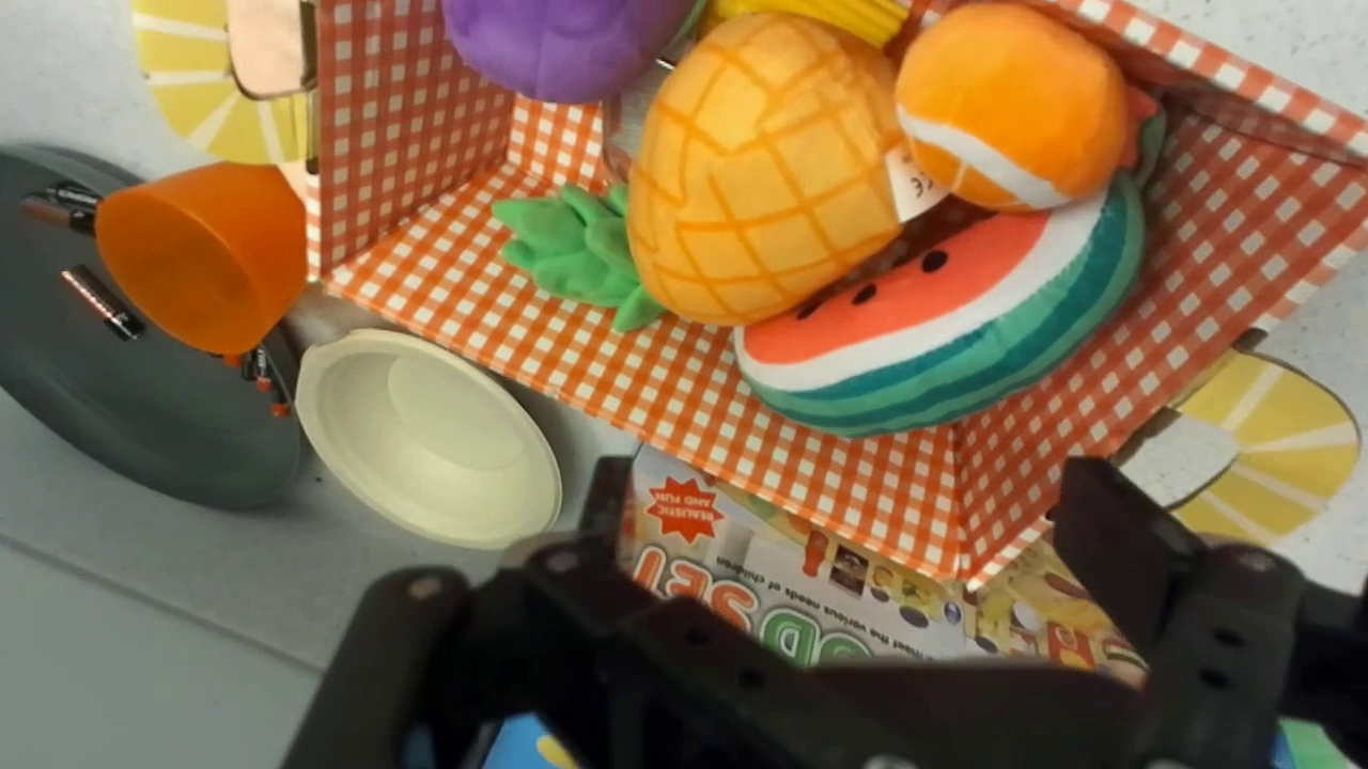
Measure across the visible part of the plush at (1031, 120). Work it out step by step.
True size ≈ 5.6 cm
Opposite edges: (904, 57), (1123, 166)
Size in pixels = √((1123 - 904)² + (166 - 57)²) = 245 px
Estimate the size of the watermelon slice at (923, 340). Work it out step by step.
True size ≈ 11.5 cm
Opposite edges: (770, 407), (1143, 245)
Size in pixels = √((1143 - 770)² + (407 - 245)²) = 407 px
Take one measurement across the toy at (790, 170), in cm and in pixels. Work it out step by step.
True size ≈ 7.1 cm
Opposite edges: (633, 166), (887, 173)
Size in pixels = √((887 - 633)² + (173 - 166)²) = 254 px
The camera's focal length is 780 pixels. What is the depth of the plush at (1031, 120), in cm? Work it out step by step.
Distance = focal length · true size / size in pixels = 780 · 5.6 / 245 = 17.8 cm
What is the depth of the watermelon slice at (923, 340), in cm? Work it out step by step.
Distance = focal length · true size / size in pixels = 780 · 11.5 / 407 = 22.0 cm
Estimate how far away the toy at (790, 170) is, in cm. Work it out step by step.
Distance = focal length · true size / size in pixels = 780 · 7.1 / 254 = 21.8 cm
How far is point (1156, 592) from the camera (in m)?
0.13
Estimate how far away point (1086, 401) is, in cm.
24.1
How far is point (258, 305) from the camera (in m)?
0.34
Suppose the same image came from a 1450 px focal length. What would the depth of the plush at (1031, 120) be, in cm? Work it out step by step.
Distance = focal length · true size / size in pixels = 1450 · 5.6 / 245 = 33.1 cm
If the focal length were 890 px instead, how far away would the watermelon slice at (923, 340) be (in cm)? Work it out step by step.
Distance = focal length · true size / size in pixels = 890 · 11.5 / 407 = 25.1 cm
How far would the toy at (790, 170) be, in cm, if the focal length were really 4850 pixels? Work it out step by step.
Distance = focal length · true size / size in pixels = 4850 · 7.1 / 254 = 135.6 cm
